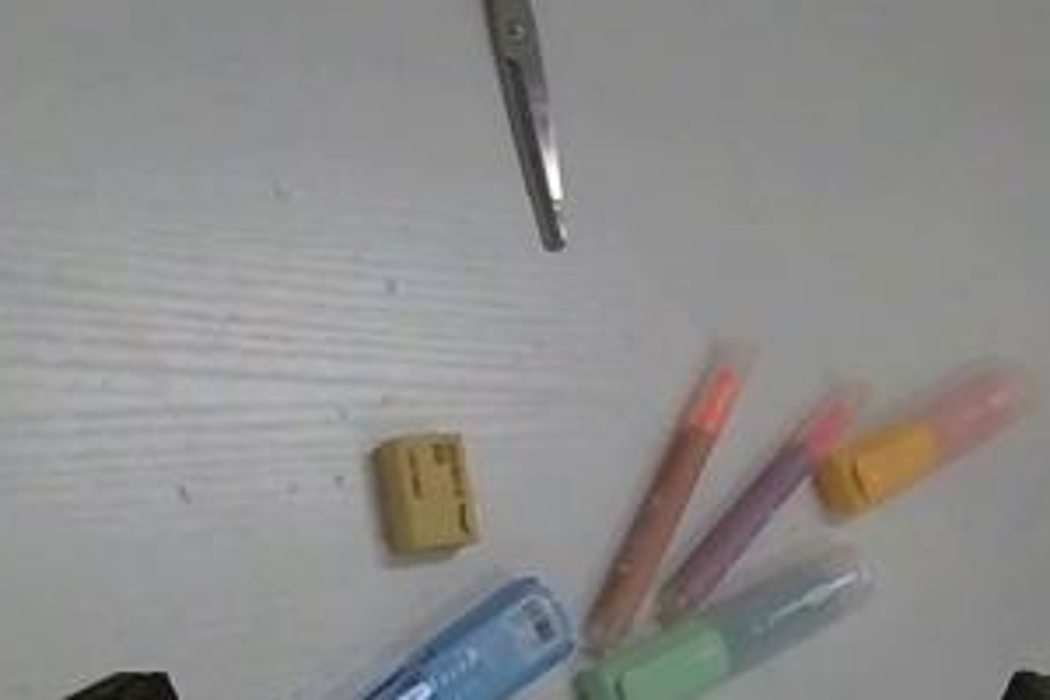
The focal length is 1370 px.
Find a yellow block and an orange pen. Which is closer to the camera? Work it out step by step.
Yellow block: at (428, 495), depth ≈ 38.3 cm
Orange pen: at (708, 411), depth ≈ 45.2 cm
Depths: 38.3 < 45.2
Answer: yellow block
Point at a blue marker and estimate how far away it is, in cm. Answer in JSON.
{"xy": [512, 635], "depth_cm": 38.9}
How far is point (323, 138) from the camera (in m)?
0.40
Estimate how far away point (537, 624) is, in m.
0.39
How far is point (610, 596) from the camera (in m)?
0.42
